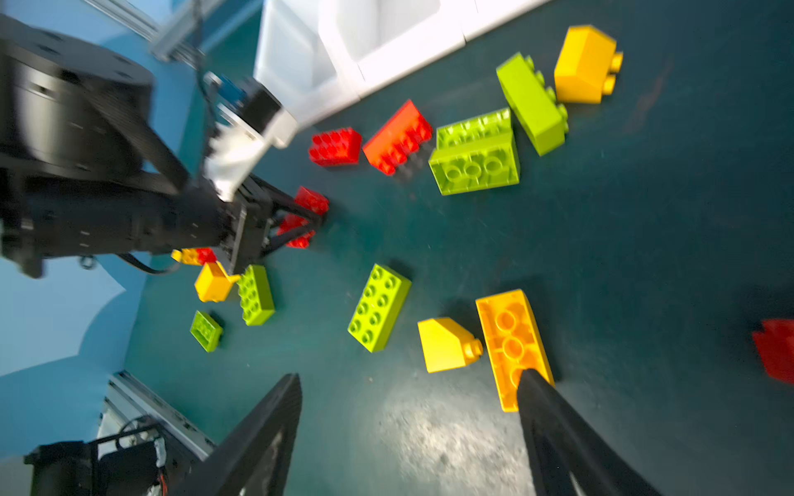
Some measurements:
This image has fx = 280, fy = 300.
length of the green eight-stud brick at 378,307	3 inches
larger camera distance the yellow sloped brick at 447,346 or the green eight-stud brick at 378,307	The green eight-stud brick
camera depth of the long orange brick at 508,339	7 inches
